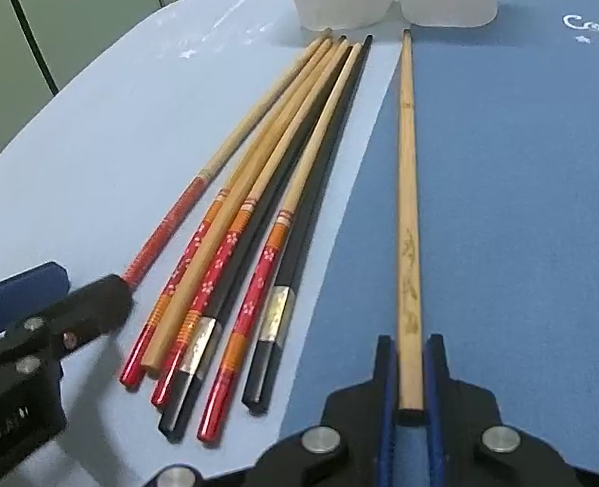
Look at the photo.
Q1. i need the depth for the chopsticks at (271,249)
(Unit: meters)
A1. 0.167 m

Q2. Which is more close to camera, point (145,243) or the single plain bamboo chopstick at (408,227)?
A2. the single plain bamboo chopstick at (408,227)

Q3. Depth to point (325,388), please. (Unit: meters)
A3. 0.129 m

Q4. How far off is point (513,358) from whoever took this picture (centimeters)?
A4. 11.8 cm

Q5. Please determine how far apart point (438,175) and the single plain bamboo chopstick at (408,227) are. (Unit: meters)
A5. 0.034 m

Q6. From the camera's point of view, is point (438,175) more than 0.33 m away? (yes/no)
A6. no

